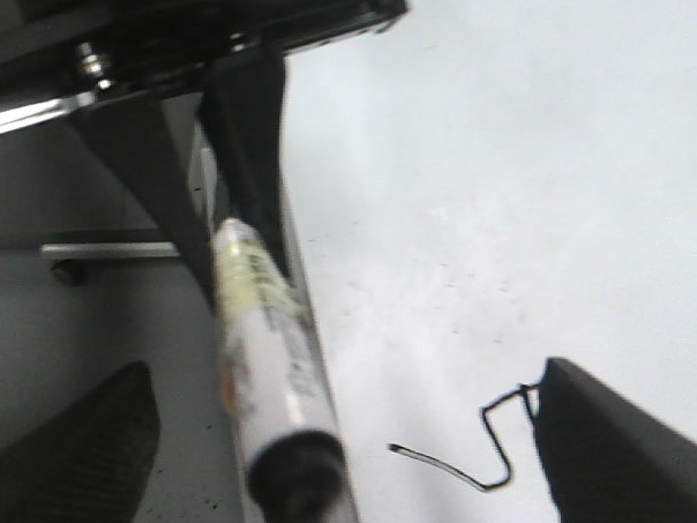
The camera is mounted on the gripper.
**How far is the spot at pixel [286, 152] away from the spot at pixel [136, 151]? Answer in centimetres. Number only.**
25.5

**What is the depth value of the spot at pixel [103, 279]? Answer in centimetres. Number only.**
106.2

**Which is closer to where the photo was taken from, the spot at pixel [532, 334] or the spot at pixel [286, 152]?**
spot at pixel [532, 334]

